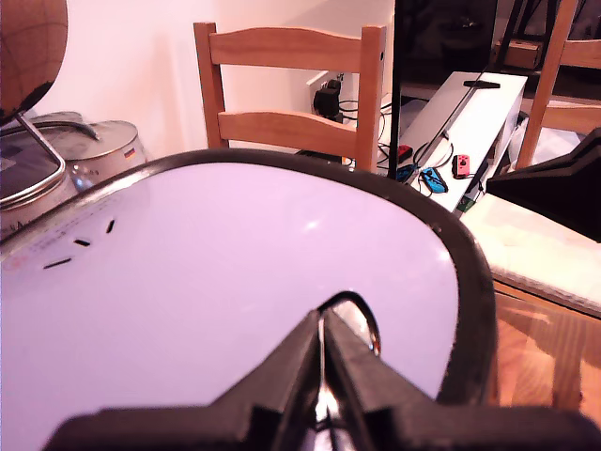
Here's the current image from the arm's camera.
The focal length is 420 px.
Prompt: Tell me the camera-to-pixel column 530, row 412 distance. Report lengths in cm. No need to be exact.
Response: 6 centimetres

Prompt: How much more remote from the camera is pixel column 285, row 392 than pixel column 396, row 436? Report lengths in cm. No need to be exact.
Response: 3 centimetres

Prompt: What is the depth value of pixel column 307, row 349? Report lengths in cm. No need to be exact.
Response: 10 centimetres

